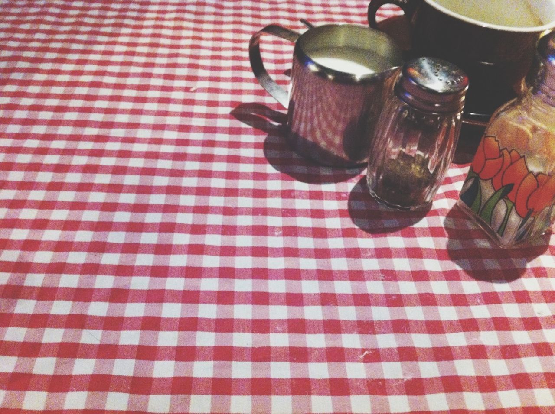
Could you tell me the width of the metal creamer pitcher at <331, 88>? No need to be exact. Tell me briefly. 70 mm or so.
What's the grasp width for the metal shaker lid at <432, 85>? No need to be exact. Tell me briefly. Around 37 mm across.
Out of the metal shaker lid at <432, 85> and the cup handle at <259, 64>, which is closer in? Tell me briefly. Should be the metal shaker lid.
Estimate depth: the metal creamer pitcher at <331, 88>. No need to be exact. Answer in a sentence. The metal creamer pitcher at <331, 88> sits about 421 mm away.
